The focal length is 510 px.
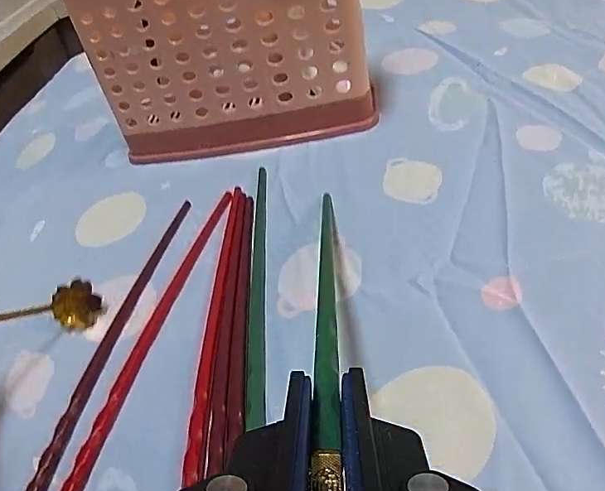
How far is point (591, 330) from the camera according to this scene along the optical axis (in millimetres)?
191

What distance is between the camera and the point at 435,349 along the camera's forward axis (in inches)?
8.02

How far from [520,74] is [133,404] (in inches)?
13.27

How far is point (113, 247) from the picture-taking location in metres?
0.299

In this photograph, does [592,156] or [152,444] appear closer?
[152,444]

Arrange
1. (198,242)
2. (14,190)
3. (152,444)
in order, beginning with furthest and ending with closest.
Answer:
(14,190)
(198,242)
(152,444)

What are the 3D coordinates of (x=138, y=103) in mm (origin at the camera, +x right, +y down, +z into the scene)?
(-112, -97, 329)

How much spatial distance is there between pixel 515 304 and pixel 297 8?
20.2cm

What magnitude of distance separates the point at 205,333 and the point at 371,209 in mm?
109

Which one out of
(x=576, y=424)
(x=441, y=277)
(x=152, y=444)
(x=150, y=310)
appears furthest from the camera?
(x=150, y=310)

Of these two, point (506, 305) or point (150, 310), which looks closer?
point (506, 305)

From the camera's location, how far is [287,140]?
335mm

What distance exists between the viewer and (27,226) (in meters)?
0.342

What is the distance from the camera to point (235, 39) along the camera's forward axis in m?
0.289

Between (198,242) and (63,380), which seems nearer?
(63,380)

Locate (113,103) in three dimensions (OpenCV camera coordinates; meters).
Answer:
(-0.133, -0.100, 0.335)

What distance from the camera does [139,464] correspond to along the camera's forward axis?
194 millimetres

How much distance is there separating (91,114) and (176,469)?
370 millimetres

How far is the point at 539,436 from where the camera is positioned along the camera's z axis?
166 millimetres

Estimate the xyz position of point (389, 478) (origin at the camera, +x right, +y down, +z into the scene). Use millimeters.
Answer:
(14, 38, 76)

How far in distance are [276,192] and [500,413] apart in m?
0.180

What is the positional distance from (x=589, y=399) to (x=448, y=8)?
405 mm

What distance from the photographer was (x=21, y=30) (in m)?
0.711
